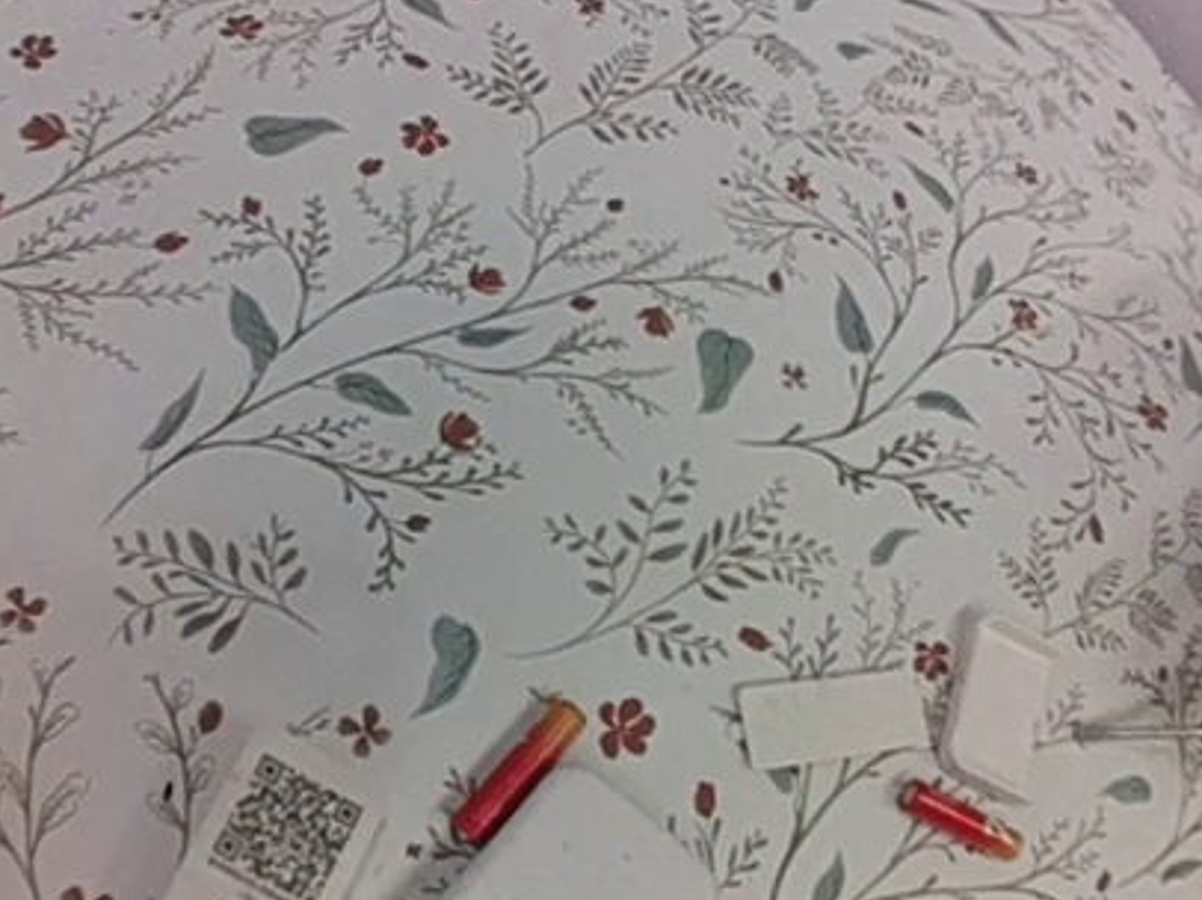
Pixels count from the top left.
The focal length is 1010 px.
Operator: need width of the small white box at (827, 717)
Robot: 0.023 m
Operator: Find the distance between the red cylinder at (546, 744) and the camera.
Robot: 0.244 m
